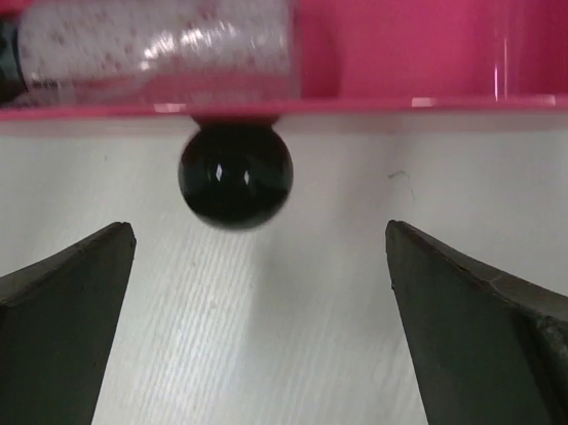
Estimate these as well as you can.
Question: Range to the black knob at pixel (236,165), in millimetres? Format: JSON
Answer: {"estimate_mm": 109}

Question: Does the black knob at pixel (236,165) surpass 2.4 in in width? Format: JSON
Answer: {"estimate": false}

